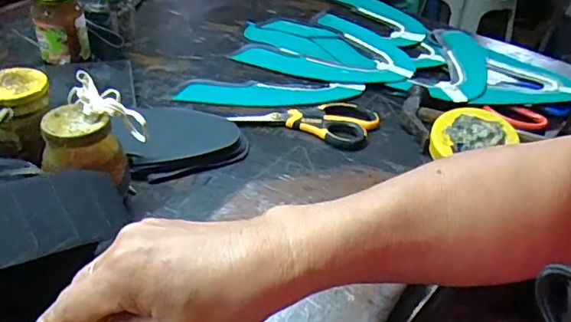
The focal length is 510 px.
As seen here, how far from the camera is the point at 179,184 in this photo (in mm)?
513

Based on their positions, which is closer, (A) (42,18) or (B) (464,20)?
(A) (42,18)

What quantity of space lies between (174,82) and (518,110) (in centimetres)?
44.7

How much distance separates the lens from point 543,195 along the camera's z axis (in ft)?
0.943

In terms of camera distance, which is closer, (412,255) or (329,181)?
(412,255)

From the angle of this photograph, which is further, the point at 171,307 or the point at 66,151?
the point at 66,151

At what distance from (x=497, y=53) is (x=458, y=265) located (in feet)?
1.928

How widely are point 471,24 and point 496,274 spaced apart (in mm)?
1449

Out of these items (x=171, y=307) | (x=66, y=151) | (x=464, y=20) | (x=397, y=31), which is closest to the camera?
(x=171, y=307)

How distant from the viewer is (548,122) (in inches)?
24.20

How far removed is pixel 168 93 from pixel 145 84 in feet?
0.123

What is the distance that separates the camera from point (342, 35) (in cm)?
81.1

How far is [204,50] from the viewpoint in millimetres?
778

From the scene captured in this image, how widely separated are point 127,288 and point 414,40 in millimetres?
691

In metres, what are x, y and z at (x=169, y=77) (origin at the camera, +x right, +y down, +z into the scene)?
(-0.159, -0.114, 0.702)

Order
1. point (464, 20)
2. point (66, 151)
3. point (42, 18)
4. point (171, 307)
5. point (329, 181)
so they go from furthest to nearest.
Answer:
1. point (464, 20)
2. point (42, 18)
3. point (329, 181)
4. point (66, 151)
5. point (171, 307)

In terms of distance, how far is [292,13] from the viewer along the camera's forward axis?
36.76 inches

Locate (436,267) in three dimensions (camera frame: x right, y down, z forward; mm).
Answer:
(87, 61, 293)

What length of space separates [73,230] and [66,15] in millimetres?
385

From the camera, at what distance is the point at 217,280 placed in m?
0.241

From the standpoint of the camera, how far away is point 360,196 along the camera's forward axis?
0.953 ft

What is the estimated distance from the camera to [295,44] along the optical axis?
0.778 meters

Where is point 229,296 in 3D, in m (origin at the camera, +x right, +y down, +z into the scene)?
(-0.027, 0.064, 0.242)
